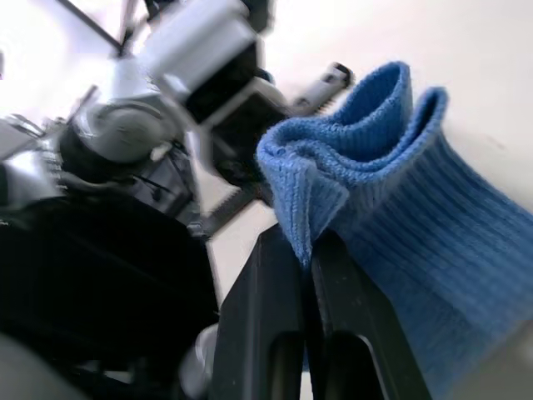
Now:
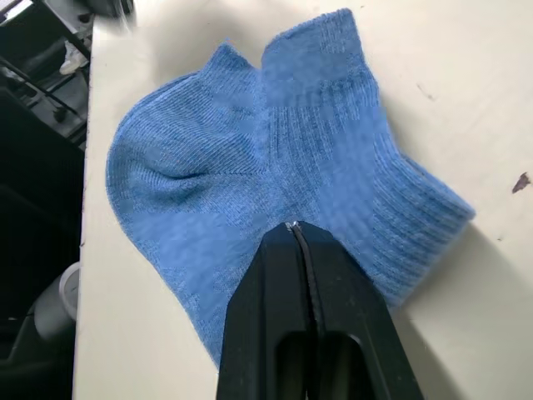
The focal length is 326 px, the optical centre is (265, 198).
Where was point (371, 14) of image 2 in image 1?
[427, 81]
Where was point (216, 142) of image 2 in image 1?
hidden
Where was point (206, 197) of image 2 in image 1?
hidden
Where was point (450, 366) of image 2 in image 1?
out of view
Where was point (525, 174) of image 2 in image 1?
out of view
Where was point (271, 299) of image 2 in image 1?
on the gripper
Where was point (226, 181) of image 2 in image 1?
hidden
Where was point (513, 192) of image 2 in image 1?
out of view
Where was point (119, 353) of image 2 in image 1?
out of view
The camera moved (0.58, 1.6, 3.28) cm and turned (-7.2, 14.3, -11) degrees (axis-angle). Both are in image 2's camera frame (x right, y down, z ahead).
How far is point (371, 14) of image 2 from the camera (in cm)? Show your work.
Match in image 1: (427, 81)
Lens distortion: small
Without the rotation = (427, 81) rotated by (7.2, -14.3, 11) degrees = (362, 71)
Parallax in y = 71 − 14 = 57 px
Pixels from centre = 71 − 198 = -127 px
Depth = (focal length × move down − pixels from centre × move ahead) ÷ parallax = (326 × 1.6 − (-127) × 3.28) ÷ 57 = (521.6 − (-416.56)) ÷ 57 = 938.16 ÷ 57 = 16.5 cm
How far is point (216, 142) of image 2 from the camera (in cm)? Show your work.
Match in image 1: hidden, so can't triangulate
Depth by eye ≈ 12.1 cm
